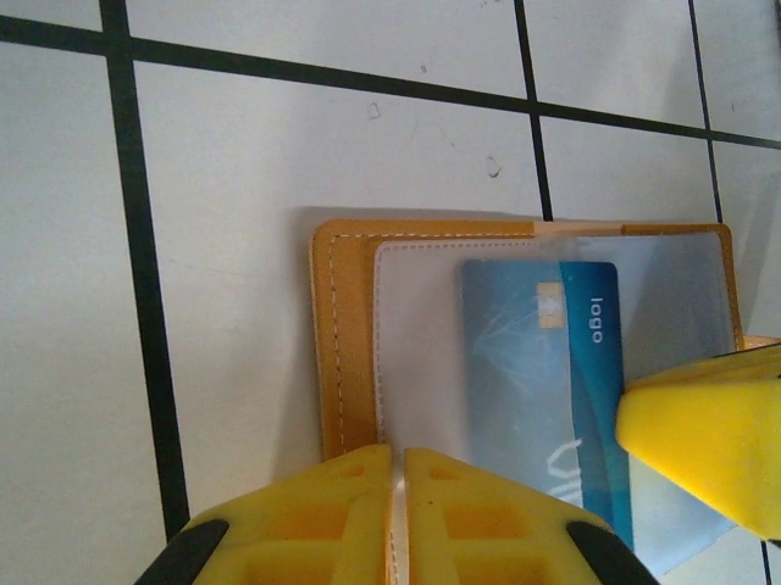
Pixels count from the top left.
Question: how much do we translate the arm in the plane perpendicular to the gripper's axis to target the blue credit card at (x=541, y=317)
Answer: right 4 cm, up 2 cm

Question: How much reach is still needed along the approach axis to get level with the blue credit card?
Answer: 3 cm

